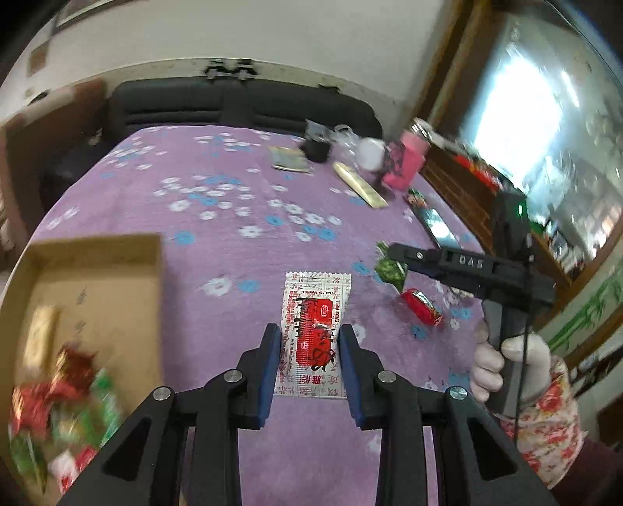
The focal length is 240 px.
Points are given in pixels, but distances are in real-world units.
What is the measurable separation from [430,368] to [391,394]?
209 millimetres

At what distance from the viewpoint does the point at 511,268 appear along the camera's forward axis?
0.136 meters

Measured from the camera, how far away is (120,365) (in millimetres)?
141

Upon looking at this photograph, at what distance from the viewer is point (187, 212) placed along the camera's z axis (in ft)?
0.950

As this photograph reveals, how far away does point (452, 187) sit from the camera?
1046 millimetres

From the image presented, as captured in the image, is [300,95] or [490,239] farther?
[300,95]

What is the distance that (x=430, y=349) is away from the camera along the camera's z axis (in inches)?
9.67

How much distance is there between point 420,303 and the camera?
0.896ft

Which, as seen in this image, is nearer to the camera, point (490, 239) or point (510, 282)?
point (510, 282)

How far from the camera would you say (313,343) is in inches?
4.64

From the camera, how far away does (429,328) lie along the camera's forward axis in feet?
0.877

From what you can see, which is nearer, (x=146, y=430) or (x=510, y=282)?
(x=146, y=430)

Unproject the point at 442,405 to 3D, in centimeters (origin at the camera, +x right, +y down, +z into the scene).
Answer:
(4.6, 4.7, 6.2)

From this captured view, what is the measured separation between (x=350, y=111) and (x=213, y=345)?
1589 millimetres

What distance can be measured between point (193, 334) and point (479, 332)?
263 millimetres

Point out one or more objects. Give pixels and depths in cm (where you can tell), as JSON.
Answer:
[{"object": "purple flowered tablecloth", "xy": [218, 202], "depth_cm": 31.7}, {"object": "red candy", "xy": [421, 307], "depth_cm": 27.2}, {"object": "green packet", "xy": [389, 270], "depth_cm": 24.2}, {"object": "red-and-white sachet", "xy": [314, 331], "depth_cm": 12.1}, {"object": "cardboard box", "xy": [97, 280]}]

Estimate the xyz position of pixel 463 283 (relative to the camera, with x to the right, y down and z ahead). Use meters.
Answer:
(0.144, 0.013, 0.188)

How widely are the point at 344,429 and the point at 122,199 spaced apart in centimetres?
40.3
